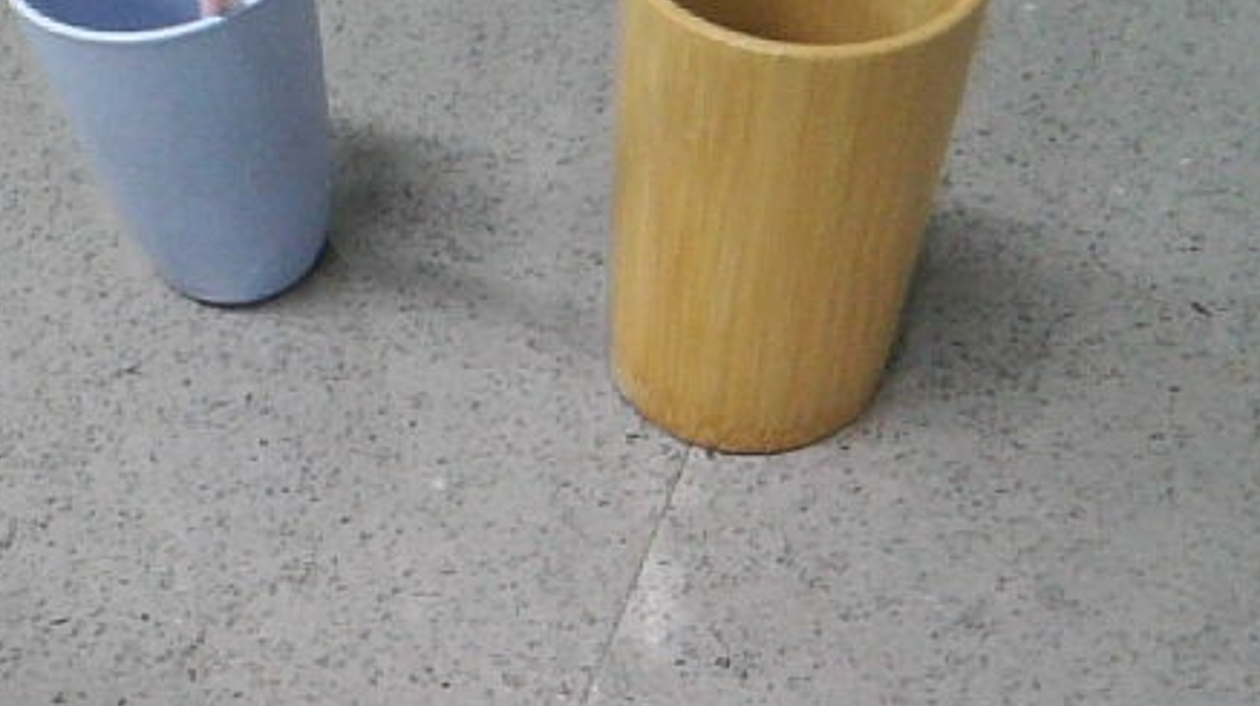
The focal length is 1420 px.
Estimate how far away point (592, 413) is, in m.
0.407
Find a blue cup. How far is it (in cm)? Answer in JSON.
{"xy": [200, 116], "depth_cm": 36.4}
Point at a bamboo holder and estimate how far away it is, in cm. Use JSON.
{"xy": [794, 15], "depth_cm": 36.2}
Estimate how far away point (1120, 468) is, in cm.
38.6
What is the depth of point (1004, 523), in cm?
37.8
